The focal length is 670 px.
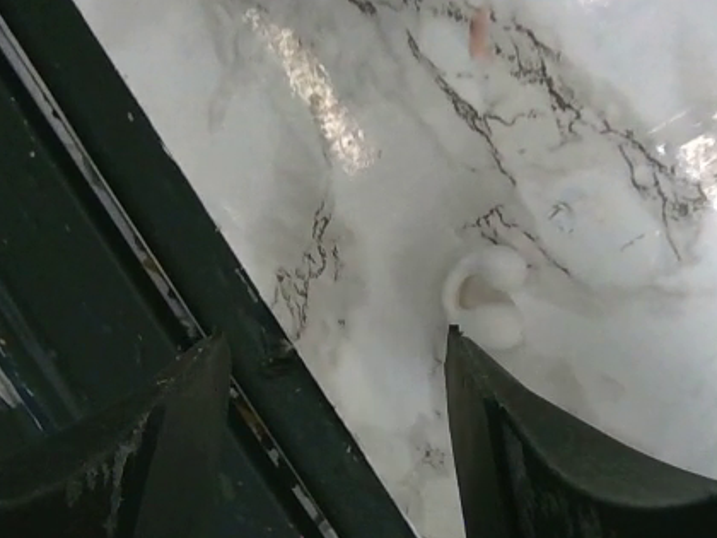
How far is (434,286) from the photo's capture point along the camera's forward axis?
188mm

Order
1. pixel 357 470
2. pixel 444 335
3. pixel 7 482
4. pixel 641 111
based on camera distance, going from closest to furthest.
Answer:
pixel 7 482 < pixel 641 111 < pixel 444 335 < pixel 357 470

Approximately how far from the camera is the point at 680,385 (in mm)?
178

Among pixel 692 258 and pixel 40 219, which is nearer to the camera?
pixel 692 258

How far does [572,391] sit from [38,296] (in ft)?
0.559

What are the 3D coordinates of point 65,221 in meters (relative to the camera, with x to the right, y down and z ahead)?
(-0.093, -0.015, 0.213)

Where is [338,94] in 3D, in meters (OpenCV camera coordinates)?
(-0.005, -0.047, 0.181)

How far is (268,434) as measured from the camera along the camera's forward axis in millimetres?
217

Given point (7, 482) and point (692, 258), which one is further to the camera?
point (692, 258)

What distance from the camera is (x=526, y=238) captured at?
0.178m

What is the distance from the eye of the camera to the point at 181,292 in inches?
8.36

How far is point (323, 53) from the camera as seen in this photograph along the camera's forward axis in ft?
0.588

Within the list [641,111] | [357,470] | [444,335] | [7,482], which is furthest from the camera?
[357,470]

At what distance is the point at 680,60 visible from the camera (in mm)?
160

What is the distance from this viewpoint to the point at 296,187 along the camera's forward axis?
190 mm

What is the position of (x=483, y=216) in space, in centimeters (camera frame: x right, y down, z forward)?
(3.4, -1.4, 18.0)

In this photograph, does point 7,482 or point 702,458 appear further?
point 702,458

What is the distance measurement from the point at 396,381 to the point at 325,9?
0.106 m

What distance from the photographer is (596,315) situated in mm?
179

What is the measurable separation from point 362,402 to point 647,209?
0.096 meters

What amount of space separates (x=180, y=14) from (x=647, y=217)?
0.137m

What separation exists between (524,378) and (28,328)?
16.2 cm

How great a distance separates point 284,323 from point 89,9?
0.351ft
